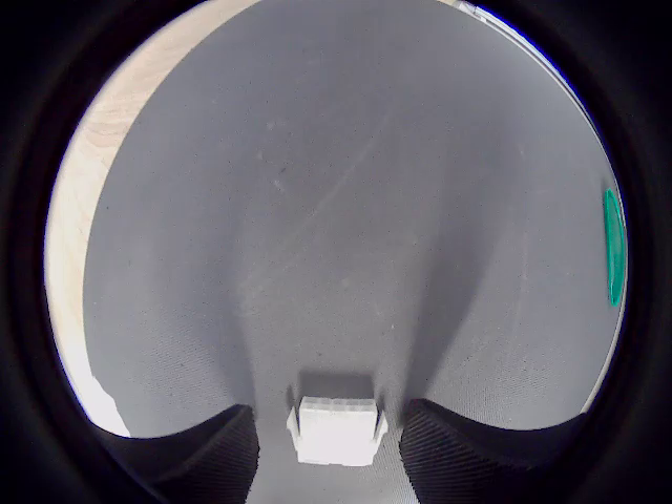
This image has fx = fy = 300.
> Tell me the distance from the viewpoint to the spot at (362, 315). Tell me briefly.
The camera sees the spot at (362, 315) at a depth of 8.1 cm.
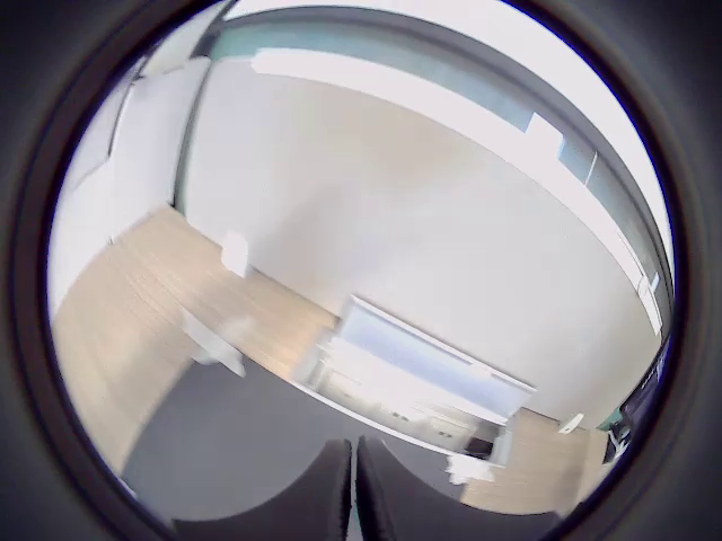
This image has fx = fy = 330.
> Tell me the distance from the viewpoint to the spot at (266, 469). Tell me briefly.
The camera sees the spot at (266, 469) at a depth of 26.0 cm.
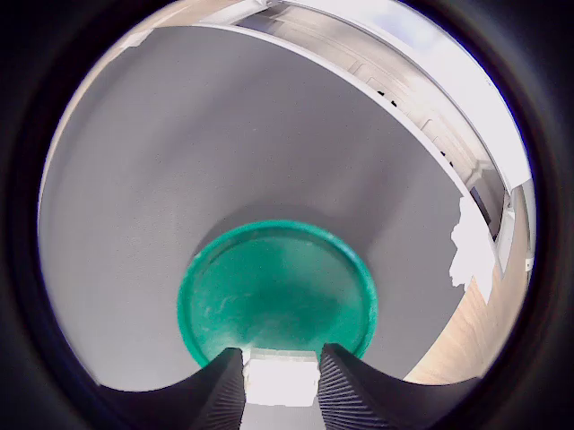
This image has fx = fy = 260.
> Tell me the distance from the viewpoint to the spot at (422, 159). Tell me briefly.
The camera sees the spot at (422, 159) at a depth of 10.7 cm.
